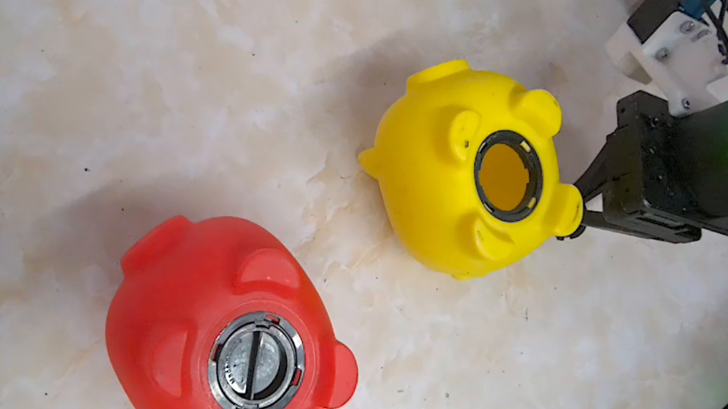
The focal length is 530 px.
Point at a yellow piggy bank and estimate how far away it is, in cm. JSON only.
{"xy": [461, 161], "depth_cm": 27.0}
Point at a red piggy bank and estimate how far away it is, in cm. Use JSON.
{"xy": [229, 358], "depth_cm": 23.2}
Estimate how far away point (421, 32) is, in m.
0.405
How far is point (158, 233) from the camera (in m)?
0.254
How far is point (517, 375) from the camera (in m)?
0.362
